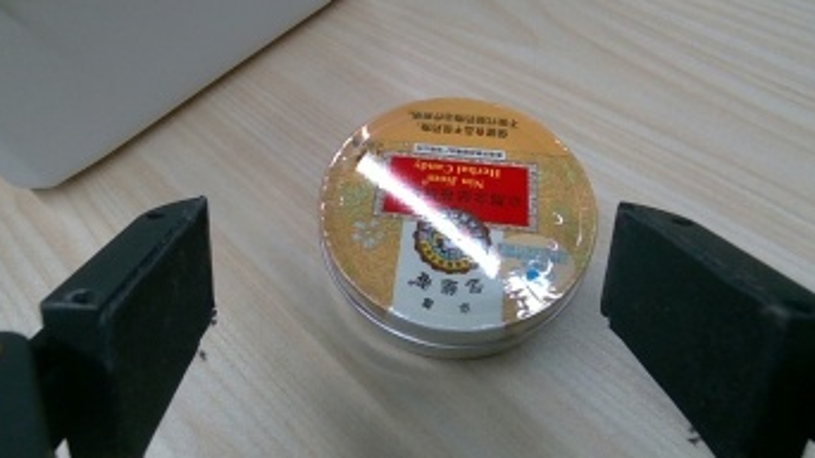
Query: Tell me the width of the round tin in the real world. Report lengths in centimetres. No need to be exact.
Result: 7 cm
